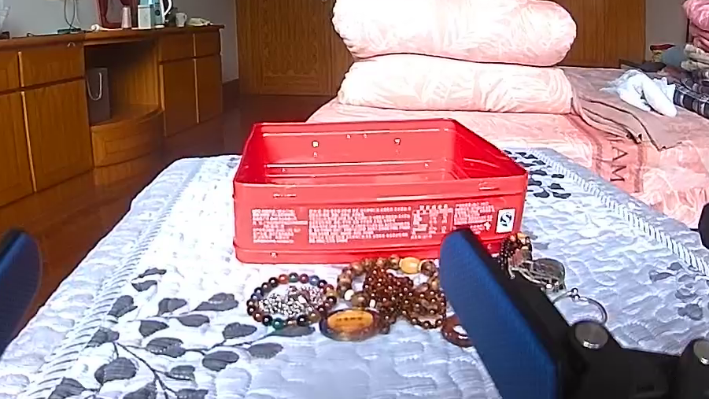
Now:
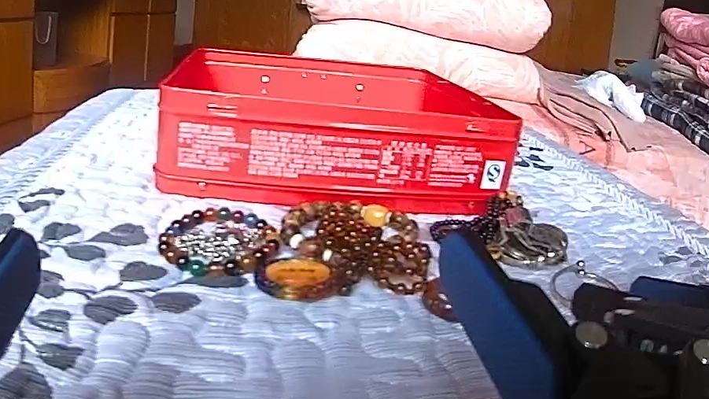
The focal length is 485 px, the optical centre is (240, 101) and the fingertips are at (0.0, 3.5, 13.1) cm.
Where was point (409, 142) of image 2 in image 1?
[433, 205]
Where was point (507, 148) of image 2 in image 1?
[516, 198]
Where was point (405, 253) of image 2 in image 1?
[429, 299]
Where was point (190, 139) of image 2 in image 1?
[261, 222]
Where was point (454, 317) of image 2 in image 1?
[466, 342]
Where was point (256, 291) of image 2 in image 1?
[321, 337]
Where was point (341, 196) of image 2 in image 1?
[382, 252]
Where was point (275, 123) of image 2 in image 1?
[326, 203]
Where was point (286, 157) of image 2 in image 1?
[337, 228]
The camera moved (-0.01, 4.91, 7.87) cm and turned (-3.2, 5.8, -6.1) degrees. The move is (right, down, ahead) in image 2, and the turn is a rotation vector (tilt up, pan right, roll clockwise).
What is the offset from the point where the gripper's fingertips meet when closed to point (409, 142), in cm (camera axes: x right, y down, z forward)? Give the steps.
Same point in image 1: (433, 205)
Lens distortion: too large to triangulate
Estimated depth: about 28.7 cm
Right of the camera: about 10.5 cm
Down from the camera: about 2.6 cm
From the fingertips = (right, down, depth) - fingertips = (10.5, 2.6, 28.7) - (0.0, 3.5, 13.1) = (10.5, -0.9, 15.6) cm
Between the fingers? no
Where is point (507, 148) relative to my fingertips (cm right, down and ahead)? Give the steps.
Same point in image 1: (516, 198)
Lens distortion: too large to triangulate
Estimated depth: about 28.6 cm
Right of the camera: about 17.7 cm
Down from the camera: about 3.1 cm
From the fingertips = (right, down, depth) - fingertips = (17.7, 3.1, 28.6) - (0.0, 3.5, 13.1) = (17.7, -0.4, 15.5) cm
Between the fingers? no
